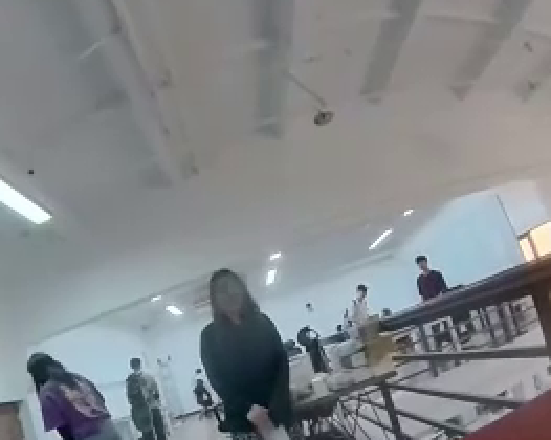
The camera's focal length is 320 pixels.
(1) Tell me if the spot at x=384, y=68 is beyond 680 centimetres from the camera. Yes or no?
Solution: no
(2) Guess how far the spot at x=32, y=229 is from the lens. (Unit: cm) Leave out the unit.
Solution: 338.9
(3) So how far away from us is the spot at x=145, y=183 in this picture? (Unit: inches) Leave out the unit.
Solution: 159.0
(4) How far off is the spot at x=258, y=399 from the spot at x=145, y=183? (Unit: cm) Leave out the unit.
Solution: 339.9
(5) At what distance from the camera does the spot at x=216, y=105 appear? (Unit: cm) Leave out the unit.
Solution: 357.8
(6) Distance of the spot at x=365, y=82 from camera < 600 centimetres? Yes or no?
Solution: yes
